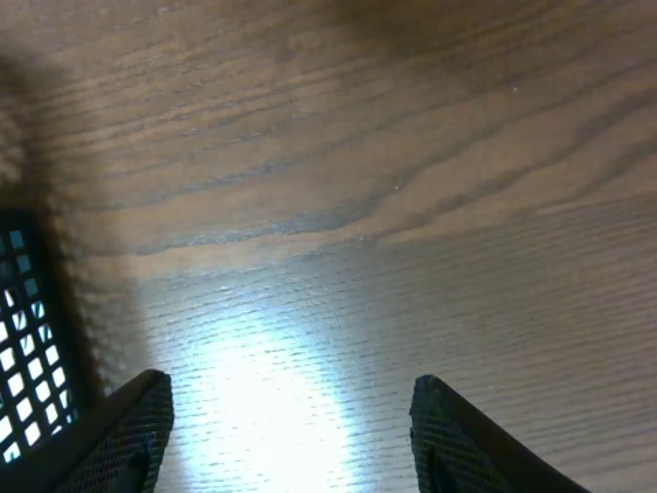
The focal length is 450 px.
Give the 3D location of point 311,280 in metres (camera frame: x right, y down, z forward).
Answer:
(-0.009, 0.017, 0.231)

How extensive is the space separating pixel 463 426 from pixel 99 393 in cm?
23.6

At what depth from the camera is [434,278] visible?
23.1 cm

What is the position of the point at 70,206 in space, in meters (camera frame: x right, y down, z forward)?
(-0.136, -0.021, 0.222)

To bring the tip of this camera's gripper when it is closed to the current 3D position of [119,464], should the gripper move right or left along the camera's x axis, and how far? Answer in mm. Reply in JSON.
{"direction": "left", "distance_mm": 26}

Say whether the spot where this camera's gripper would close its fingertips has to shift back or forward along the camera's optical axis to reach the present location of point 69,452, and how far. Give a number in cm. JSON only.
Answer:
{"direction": "back", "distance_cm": 3.6}

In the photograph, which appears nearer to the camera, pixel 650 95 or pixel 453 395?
pixel 453 395

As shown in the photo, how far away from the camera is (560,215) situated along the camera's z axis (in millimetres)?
225

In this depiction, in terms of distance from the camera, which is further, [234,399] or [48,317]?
[234,399]

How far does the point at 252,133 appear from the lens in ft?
0.709

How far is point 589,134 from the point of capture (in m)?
0.217

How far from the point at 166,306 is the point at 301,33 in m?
0.154

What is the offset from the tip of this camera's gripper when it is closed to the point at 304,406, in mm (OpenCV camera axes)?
(-5, 54, 151)

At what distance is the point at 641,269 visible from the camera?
0.230 meters

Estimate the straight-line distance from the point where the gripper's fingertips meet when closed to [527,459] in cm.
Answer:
4.8

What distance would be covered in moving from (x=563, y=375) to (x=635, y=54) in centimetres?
15.8

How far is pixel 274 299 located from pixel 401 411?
0.305ft

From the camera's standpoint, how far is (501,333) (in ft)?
0.778

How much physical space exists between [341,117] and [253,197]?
5.8 centimetres

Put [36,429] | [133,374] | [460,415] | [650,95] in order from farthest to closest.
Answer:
[133,374] > [650,95] > [36,429] > [460,415]

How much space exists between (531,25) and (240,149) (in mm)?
145

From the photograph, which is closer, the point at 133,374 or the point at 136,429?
the point at 136,429

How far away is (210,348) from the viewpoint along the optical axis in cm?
23.9

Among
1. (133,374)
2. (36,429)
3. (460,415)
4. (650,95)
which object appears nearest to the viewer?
(460,415)

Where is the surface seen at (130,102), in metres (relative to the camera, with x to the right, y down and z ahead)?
(-0.099, -0.072, 0.212)

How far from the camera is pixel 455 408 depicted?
0.256 feet

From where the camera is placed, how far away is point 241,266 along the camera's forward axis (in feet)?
0.753
